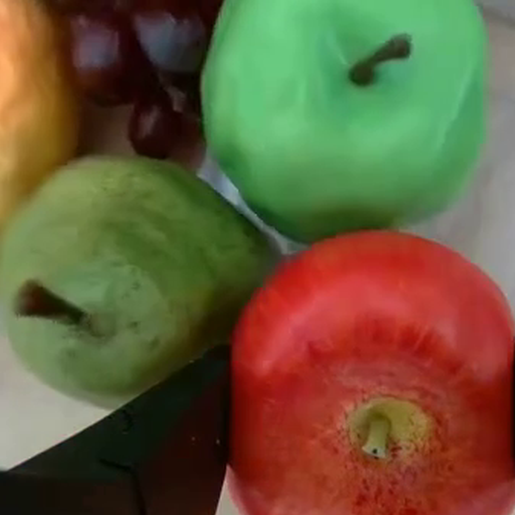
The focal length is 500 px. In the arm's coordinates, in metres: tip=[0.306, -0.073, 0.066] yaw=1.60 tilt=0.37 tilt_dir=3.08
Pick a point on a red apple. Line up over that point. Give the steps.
Red apple: pixel (373, 393)
Spot straight below the gripper: (361, 360)
Gap right in the image ≈ 0.000 m
Gap up in the image ≈ -0.004 m
Image right, in the arm's axes = (cos(yaw), sin(yaw)) = (cos(1.60), sin(1.60)) = (-0.029, 1.000)
Image up, in the arm's axes = (-sin(yaw), cos(yaw)) = (-1.000, -0.029)
Move = gap right × image right + gap up × image up = 0.000 × (-0.029, 1.000) + (-0.004) × (-1.000, -0.029) = (0.004, 0.000) m
New position = tip + move = (0.306, -0.073) + (0.004, 0.000) = (0.310, -0.073) m
Length of the move = √(0.004² + 0.000²) = 0.004 m
Lined up before moving (within 0.02 m)? 0.004 < 0.02, so yes
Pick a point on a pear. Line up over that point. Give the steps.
Pear: pixel (115, 277)
Spot straight below the gripper: (361, 360)
Gap right in the image ≈ -0.053 m
Gap up in the image ≈ 0.019 m
Image right, in the arm's axes = (cos(yaw), sin(yaw)) = (cos(1.60), sin(1.60)) = (-0.029, 1.000)
Image up, in the arm's axes = (-sin(yaw), cos(yaw)) = (-1.000, -0.029)
Move = gap right × image right + gap up × image up = -0.053 × (-0.029, 1.000) + 0.019 × (-1.000, -0.029) = (-0.017, -0.054) m
New position = tip + move = (0.306, -0.073) + (-0.017, -0.054) = (0.289, -0.127) m
Length of the move = √((-0.017)² + (-0.054)²) = 0.057 m
Lined up before moving (within 0.02 m)? 0.057 ≥ 0.02, so no
